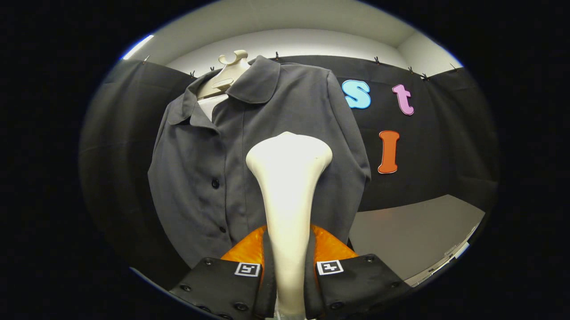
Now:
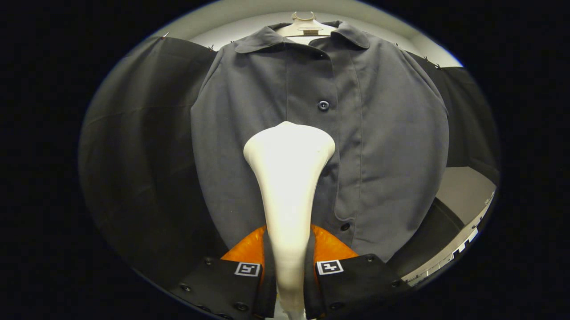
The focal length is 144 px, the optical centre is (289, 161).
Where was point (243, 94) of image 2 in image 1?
[173, 168]
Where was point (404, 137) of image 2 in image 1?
hidden
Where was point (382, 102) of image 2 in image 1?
hidden
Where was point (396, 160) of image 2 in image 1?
hidden
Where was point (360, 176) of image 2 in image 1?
hidden
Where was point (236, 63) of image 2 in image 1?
[170, 135]
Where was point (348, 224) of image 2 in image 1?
hidden
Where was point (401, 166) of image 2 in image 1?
hidden
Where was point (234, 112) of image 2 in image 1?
[170, 181]
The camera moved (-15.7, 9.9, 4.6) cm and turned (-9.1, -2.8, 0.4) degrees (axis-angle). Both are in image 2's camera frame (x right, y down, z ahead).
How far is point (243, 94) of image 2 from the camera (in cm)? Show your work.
Match in image 1: (173, 168)
Lens distortion: too large to triangulate
Estimated depth: about 18.8 cm
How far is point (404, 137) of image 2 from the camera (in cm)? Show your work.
Match in image 1: hidden, so can't triangulate
Estimated depth: about 15.8 cm
